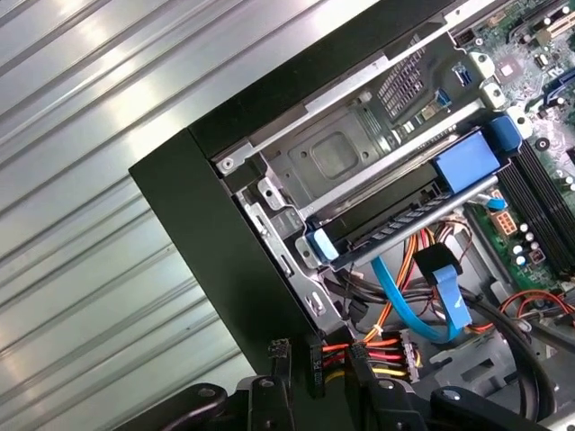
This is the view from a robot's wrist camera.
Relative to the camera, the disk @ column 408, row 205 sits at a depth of 18.2 cm.
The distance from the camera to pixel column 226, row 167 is 17.0 cm.
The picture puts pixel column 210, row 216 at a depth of 16.6 cm.
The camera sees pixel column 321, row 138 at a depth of 33.0 cm.
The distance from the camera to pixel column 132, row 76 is 34.0 cm.
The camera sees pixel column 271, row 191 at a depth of 18.0 cm.
